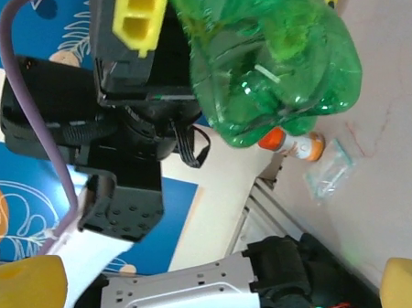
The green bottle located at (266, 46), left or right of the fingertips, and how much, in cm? Right: 1.4 centimeters
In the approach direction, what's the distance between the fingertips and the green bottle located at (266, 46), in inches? 2.1 inches
